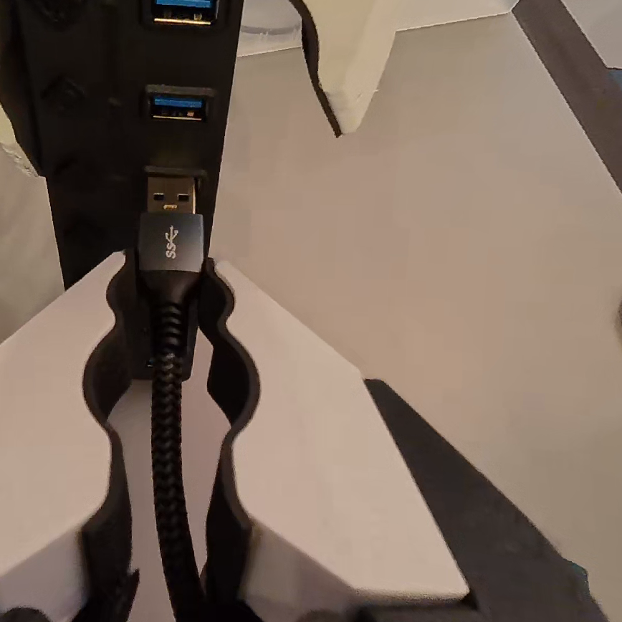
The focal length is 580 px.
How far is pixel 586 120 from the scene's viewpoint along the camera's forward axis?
16.23 inches

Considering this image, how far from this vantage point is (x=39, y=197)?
0.25 metres

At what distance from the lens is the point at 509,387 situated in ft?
0.93

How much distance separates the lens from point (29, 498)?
6.6cm

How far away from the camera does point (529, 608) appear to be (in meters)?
0.07

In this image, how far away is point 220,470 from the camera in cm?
7.7

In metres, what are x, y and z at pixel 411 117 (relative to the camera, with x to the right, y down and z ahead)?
(0.051, -0.113, 0.366)

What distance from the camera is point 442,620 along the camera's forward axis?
6.6 centimetres

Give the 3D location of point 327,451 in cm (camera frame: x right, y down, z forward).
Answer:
(0.1, 2.0, 8.3)

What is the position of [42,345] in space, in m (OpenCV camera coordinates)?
(-0.047, 0.006, 0.092)

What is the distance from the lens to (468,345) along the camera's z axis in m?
0.29

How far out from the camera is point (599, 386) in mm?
300
